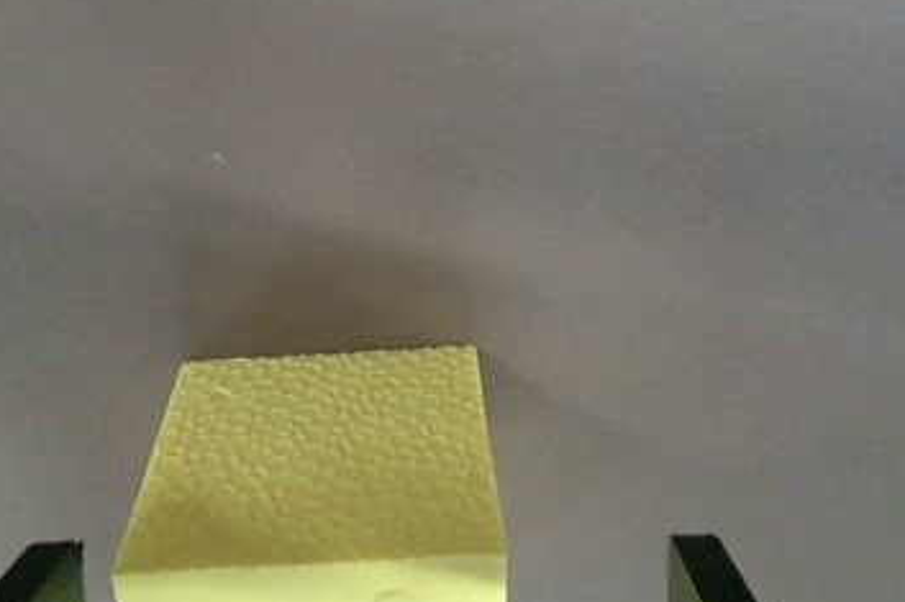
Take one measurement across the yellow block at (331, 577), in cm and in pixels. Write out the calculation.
True span ≈ 5.7 cm
Endpoints: (116, 580), (503, 575)
Span in the image = √((503 − 116)² + (580 − 575)²) = 387 px
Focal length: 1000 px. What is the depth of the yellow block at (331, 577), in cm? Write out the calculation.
Distance from the camera = focal length × true span ÷ span in the image = 1000 × 5.7 ÷ 387 = 14.7 cm
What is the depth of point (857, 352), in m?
0.213
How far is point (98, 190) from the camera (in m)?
0.188
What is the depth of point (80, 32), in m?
0.176
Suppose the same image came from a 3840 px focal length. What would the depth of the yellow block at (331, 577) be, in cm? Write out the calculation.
Distance from the camera = focal length × true span ÷ span in the image = 3840 × 5.7 ÷ 387 = 56.6 cm
